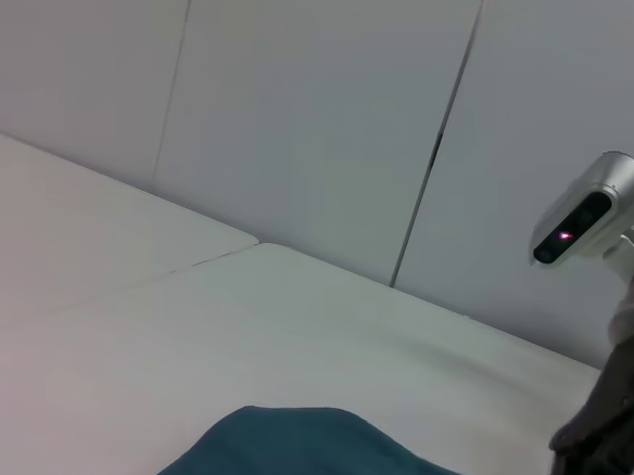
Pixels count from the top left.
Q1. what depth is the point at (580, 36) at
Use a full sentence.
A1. The camera is separated from the point at (580, 36) by 0.740 m.

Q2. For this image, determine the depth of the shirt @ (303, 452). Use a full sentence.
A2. The shirt @ (303, 452) appears at a camera distance of 0.433 m.

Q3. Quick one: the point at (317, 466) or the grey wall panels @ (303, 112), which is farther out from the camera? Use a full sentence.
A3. Of the grey wall panels @ (303, 112) and the point at (317, 466), the more remote from the camera is the grey wall panels @ (303, 112).

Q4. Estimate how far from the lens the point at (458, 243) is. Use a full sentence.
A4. The camera sees the point at (458, 243) at a depth of 0.827 m.

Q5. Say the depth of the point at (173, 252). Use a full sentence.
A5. The point at (173, 252) has a depth from the camera of 0.754 m.

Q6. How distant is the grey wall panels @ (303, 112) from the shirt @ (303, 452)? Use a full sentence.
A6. The distance from the shirt @ (303, 452) to the grey wall panels @ (303, 112) is 0.534 m.

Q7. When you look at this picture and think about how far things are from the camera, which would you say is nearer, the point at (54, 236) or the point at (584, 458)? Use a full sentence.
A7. In this photo, of the point at (54, 236) and the point at (584, 458), the one closer to the camera is the point at (584, 458).

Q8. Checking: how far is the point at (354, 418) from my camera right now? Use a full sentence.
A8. From the viewpoint of this photo, the point at (354, 418) is 0.481 m away.

